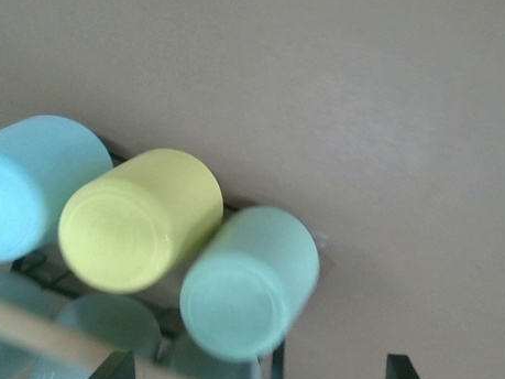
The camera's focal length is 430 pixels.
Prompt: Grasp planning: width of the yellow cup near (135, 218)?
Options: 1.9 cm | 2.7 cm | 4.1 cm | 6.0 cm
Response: 6.0 cm

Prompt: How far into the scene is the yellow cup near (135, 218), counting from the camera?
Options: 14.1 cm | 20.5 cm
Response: 20.5 cm

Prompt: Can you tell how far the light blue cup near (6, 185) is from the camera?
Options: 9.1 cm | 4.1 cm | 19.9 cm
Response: 19.9 cm

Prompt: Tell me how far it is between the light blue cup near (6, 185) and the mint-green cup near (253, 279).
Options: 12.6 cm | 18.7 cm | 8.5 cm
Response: 12.6 cm

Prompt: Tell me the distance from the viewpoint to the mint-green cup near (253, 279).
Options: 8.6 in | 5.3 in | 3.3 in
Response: 8.6 in

